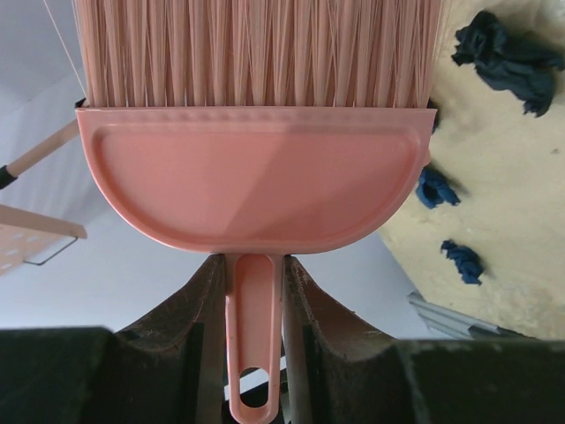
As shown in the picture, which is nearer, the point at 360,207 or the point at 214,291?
the point at 214,291

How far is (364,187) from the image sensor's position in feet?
0.433

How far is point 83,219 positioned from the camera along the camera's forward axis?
71.2cm

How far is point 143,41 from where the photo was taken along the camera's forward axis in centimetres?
11.5

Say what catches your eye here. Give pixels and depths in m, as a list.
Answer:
- pink brush (249, 177): 0.127 m

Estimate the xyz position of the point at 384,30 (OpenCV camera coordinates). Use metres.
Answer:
(0.030, -0.054, 0.116)

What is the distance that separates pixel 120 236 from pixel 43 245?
132 mm

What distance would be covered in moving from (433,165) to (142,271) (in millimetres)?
556

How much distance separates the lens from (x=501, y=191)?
1.052 ft

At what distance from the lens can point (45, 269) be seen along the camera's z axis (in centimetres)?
70.3

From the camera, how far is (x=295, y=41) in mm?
117

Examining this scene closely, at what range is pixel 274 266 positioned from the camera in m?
0.144

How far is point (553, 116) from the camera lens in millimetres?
236

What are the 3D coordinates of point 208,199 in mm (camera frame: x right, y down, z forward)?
(-25, -4, 128)

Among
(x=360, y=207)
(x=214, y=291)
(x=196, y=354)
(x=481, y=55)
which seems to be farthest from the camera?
(x=481, y=55)

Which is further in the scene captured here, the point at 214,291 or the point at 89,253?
the point at 89,253

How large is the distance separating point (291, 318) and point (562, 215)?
10.36 inches

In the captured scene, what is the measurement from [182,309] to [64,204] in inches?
29.00
